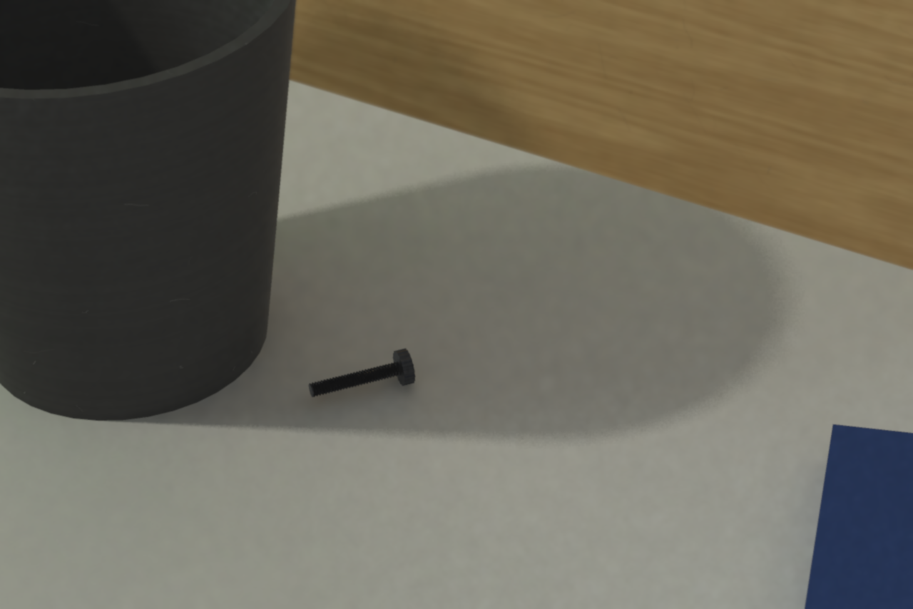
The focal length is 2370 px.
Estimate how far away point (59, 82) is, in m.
0.487
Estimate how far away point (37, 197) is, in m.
0.424
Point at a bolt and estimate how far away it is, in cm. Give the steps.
Location: (369, 375)
Opposite edges: (310, 390), (413, 364)
Size in pixels = √((413 - 310)² + (390 - 364)²) = 106 px
Actual size ≈ 2.1 cm
Depth = focal length × actual size / size in pixels = 2370 × 2.1 / 106 = 47.0 cm
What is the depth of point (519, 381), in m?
0.470
